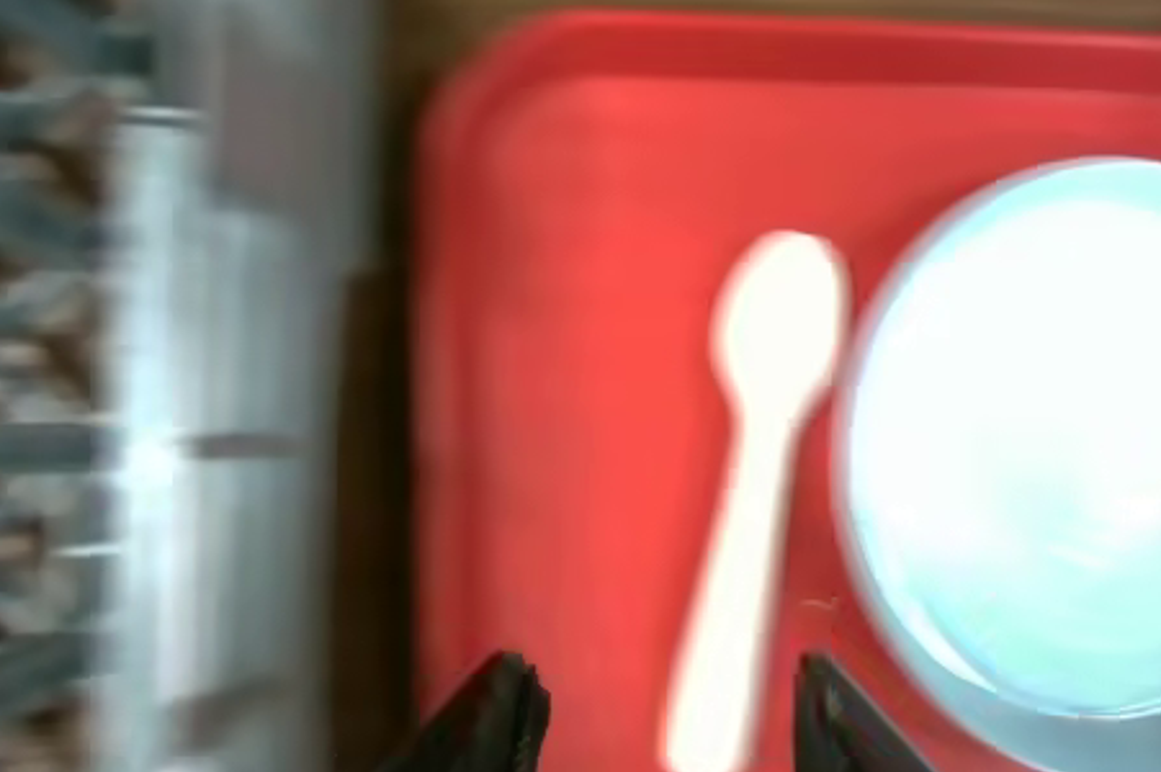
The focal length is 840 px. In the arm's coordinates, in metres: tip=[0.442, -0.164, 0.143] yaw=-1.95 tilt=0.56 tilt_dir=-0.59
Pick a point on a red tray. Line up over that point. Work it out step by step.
Red tray: at (647, 137)
Going straight down, the gripper lands at: (597, 562)
Error right in the picture: about 0.012 m
Error up in the picture: about 0.126 m
Picture right, in the arm's axes = (cos(yaw), sin(yaw)) = (cos(-1.95), sin(-1.95)) = (-0.370, -0.929)
Picture up, in the arm's axes = (-sin(yaw), cos(yaw)) = (0.929, -0.370)
Move = error right * picture right + error up * picture up = 0.012 * (-0.370, -0.929) + 0.126 * (0.929, -0.370) = (0.113, -0.058) m
Target = tip + move = (0.442, -0.164) + (0.113, -0.058) = (0.555, -0.222) m
Distance to move = sqrt(0.113^2 + (-0.058)^2) = 0.127 m
Lined up before moving (within 0.02 m)? 0.127 >= 0.02, so no
